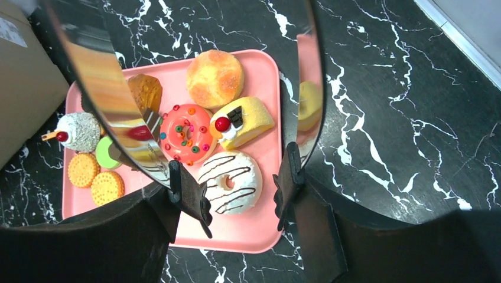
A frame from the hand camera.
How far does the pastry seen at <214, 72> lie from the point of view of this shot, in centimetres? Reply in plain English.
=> The range from the camera to the pastry seen at <214, 72> is 27 cm.
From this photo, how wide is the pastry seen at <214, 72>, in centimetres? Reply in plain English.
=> The width across the pastry seen at <214, 72> works out to 6 cm.
